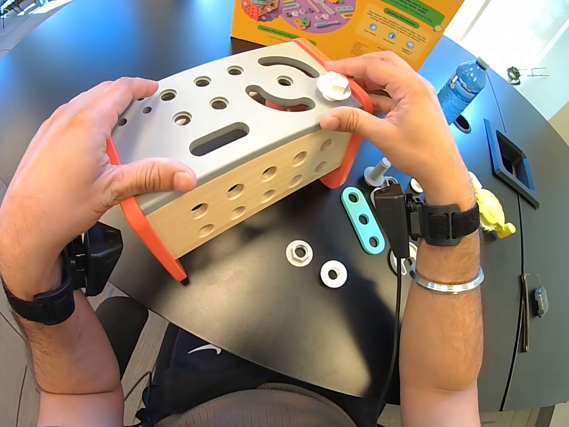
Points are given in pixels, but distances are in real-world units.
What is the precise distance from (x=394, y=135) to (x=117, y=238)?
231 mm

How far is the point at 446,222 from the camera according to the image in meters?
0.20

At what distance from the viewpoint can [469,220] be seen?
0.20 m

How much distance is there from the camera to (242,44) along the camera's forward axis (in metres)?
0.50

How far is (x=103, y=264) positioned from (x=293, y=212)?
0.29 meters

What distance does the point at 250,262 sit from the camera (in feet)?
1.08

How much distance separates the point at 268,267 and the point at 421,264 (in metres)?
0.18

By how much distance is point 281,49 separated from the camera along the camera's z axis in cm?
26.6

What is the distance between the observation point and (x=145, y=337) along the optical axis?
0.87 m

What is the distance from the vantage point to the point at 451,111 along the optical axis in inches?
18.21

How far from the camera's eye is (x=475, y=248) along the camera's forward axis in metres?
0.20

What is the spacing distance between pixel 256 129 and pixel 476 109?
0.73m

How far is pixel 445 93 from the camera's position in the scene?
0.45 metres

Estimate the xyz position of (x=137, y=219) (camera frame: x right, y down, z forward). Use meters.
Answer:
(-0.102, 0.004, 0.172)

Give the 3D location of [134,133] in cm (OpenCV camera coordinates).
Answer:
(-12.2, -6.5, 19.4)

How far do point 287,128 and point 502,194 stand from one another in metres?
0.56

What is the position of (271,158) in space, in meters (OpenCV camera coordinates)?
(-0.011, -0.047, 0.232)

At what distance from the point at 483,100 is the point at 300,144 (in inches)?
30.70
